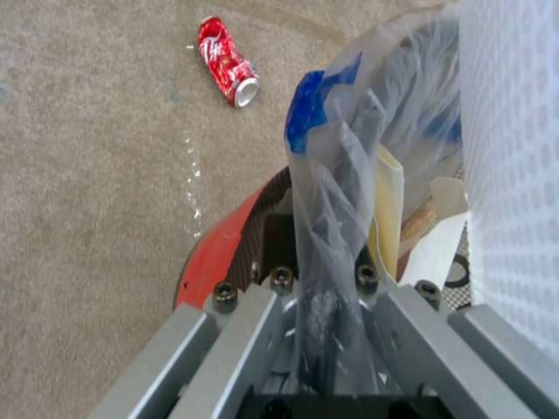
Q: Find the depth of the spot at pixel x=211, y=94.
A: The camera is 0.534 meters from the spot at pixel x=211, y=94.
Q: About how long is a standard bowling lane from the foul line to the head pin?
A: It is about 18 metres, or 60 feet, long.
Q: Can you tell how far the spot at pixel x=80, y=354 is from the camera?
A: 0.352 meters.
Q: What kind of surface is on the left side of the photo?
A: It is a beige or light brown floor with a speckled, carpet-like look and a few white marks.
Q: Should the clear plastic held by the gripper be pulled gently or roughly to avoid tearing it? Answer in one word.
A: Gently
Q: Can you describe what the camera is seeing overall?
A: A gripper with grey metal fingers is holding a clear plastic bag over a rounded bin with a red outside and a mesh inside. Scraps of paper and other rubbish are in the bin, and a crumpled red drink container lies nearby. A white textured surface fills the right side of the view.
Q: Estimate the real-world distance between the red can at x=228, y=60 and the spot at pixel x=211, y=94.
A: Approximately 0.056 meters.
